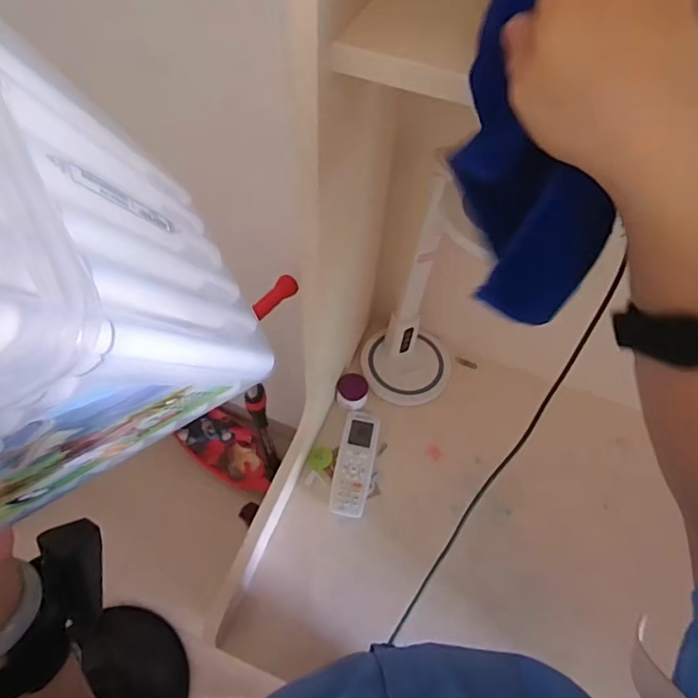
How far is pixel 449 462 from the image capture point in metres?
0.72

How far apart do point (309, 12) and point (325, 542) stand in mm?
576

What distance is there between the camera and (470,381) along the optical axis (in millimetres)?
817

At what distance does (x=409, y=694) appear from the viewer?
27.1cm

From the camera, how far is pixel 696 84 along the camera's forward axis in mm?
183

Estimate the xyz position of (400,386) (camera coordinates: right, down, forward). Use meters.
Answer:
(0.082, 0.060, 0.791)

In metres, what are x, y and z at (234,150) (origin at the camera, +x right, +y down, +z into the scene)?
(-0.175, -0.304, 0.752)

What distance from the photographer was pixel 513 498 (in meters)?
0.74

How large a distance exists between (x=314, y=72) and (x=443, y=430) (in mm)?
577

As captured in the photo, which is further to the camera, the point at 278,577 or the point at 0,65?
the point at 278,577

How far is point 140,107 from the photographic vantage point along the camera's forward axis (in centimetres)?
68.0

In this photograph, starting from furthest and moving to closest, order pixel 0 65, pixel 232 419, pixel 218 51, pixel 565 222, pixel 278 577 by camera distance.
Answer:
pixel 232 419 > pixel 218 51 > pixel 278 577 > pixel 565 222 > pixel 0 65

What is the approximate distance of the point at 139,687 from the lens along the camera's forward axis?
1202 millimetres

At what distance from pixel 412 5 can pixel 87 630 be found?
1.49m

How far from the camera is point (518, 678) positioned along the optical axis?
28.1 cm

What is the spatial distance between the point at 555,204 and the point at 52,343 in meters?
0.25

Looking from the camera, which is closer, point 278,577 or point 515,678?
point 515,678

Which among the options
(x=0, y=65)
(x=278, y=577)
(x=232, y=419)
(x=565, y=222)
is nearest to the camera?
(x=0, y=65)

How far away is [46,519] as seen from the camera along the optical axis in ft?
3.39

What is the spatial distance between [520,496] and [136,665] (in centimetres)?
112.8

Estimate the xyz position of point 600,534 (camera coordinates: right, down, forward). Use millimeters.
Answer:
(353, 260, 690)

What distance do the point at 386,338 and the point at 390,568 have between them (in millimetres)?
342
